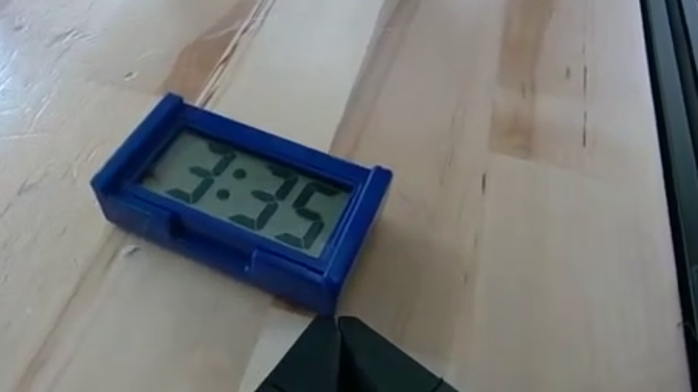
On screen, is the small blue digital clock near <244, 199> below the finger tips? no
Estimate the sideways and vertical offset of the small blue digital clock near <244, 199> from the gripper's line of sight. left by 19 mm and up by 31 mm
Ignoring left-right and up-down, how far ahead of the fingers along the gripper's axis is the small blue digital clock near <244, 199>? roughly 5 mm
